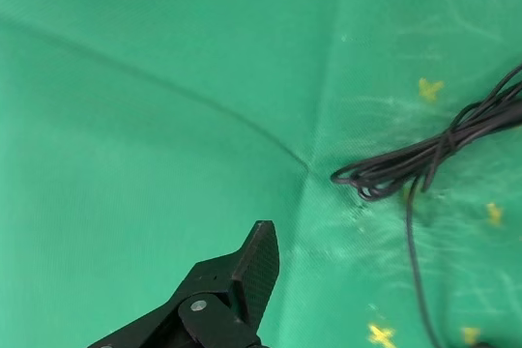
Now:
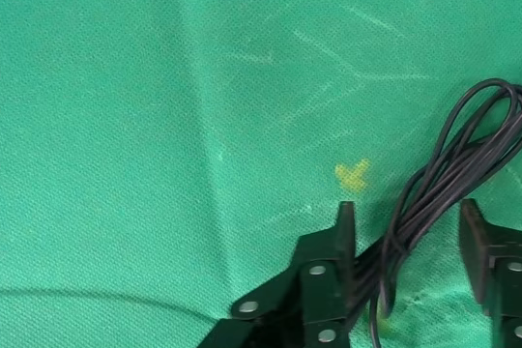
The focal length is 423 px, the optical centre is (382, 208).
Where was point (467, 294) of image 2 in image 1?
[473, 204]
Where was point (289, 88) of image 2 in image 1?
[409, 8]
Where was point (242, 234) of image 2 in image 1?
[338, 101]
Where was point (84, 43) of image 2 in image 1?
out of view
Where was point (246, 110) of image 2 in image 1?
[373, 12]
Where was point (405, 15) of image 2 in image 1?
out of view
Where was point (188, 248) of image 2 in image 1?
[296, 97]
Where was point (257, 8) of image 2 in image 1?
out of view
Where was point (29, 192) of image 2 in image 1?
[193, 8]
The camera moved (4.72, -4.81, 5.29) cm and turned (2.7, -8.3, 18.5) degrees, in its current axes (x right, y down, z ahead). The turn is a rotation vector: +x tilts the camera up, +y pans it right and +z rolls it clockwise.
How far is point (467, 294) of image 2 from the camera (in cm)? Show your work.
In image 1: (473, 204)
Lens distortion: small
Without the rotation = (473, 204) rotated by (-2.7, 8.3, -18.5) degrees = (535, 184)
Parallax in y = 184 − 294 = -110 px
Pixels from centre = 184 − 208 = -24 px
Depth = (focal length × move down − pixels from centre × move ahead) ÷ parallax = (423 × (-4.81) − (-24) × 5.29) ÷ (-110) = (-2034.63 − (-126.96)) ÷ (-110) = -1907.67 ÷ (-110) = 17.3 cm
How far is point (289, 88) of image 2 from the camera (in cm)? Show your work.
In image 1: (409, 8)
Lens distortion: small
Without the rotation = (409, 8) rotated by (-2.7, 8.3, -18.5) degrees = (408, 22)
Parallax in x = 408 − 289 = 119 px
Pixels from centre = 408 − 382 = 26 px
Depth = (focal length × move right − pixels from centre × move ahead) ÷ parallax = (423 × 4.72 − 26 × 5.29) ÷ 119 = (1996.56 − 137.54) ÷ 119 = 1859.02 ÷ 119 = 15.6 cm
